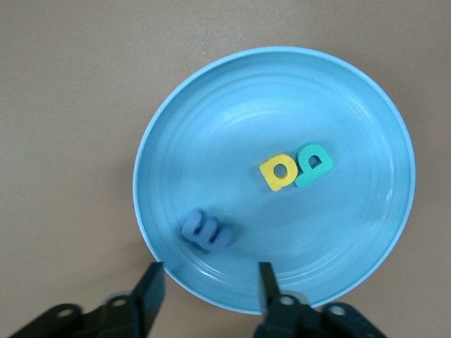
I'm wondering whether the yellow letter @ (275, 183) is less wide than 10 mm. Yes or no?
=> no
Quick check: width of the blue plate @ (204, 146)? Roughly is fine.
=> Something like 194 mm.
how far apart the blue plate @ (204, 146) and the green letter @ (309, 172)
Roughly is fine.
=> The distance is about 80 mm.
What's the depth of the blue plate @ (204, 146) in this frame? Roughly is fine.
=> The depth is 201 mm.
